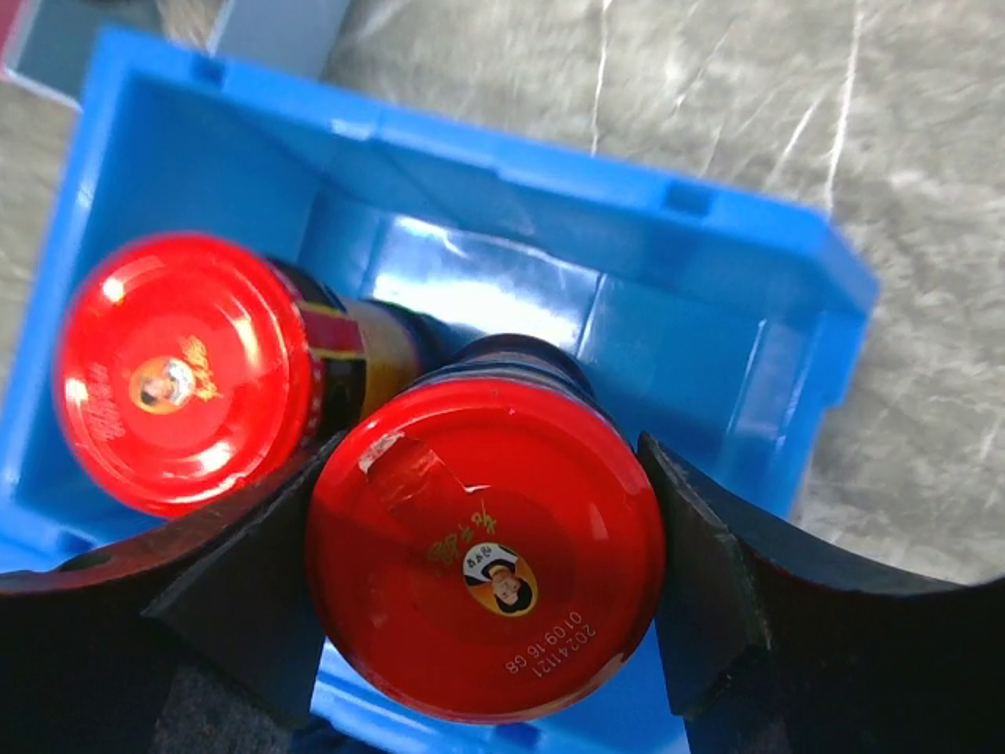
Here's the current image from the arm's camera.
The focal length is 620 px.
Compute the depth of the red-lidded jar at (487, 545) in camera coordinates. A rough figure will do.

Maybe 11 cm.

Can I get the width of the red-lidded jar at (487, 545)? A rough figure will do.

Close to 6 cm.

